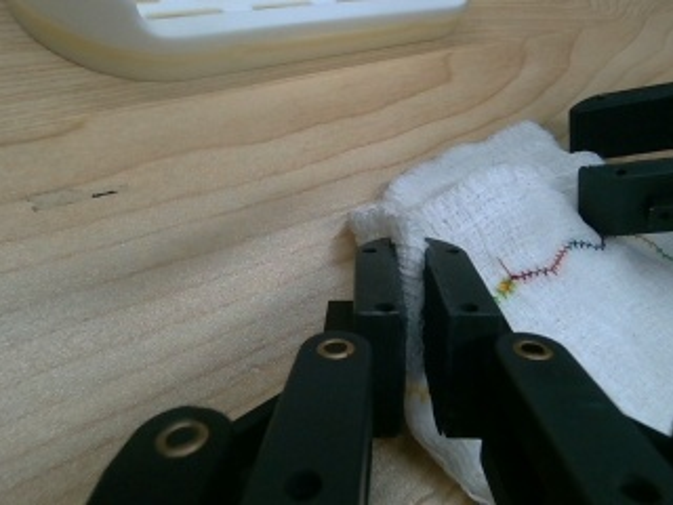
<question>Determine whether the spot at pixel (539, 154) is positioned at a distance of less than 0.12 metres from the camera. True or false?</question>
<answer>False.</answer>
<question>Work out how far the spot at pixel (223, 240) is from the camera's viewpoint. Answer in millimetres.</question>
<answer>Approx. 111 millimetres.</answer>
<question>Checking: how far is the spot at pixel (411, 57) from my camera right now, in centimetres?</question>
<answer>Approx. 17.3 centimetres.</answer>
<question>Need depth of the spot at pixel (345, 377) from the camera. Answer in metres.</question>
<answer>Approx. 0.063 metres.</answer>
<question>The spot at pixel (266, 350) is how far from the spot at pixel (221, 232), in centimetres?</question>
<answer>Approx. 3.1 centimetres.</answer>
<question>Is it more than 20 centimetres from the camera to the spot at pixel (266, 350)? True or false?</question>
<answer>False.</answer>
